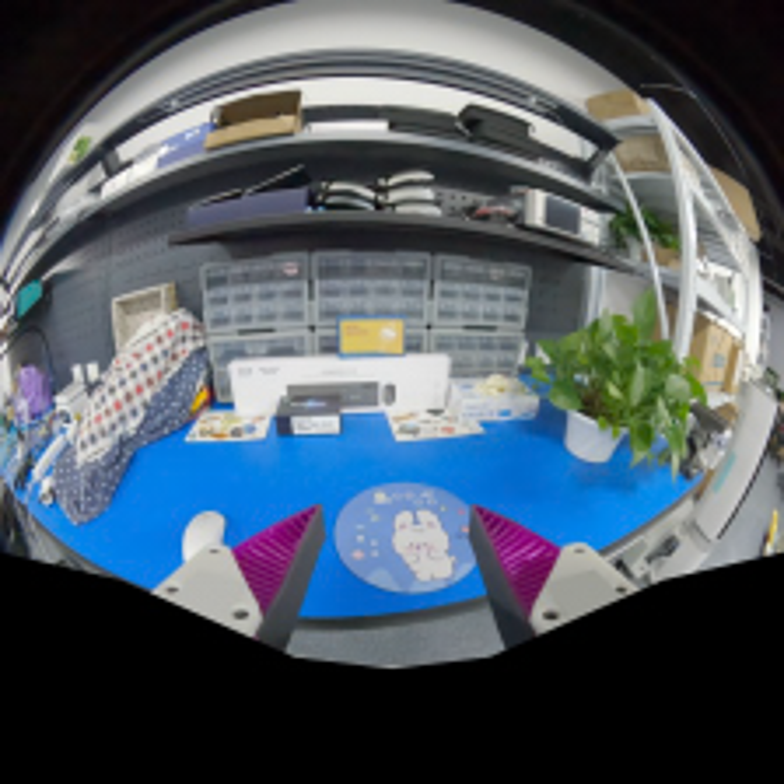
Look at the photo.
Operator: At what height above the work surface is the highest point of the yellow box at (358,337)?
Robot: Its top is 222 mm up.
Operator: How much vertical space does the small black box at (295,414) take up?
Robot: It stands 54 mm high.
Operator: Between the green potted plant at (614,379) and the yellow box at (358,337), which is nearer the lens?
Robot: That would be the green potted plant.
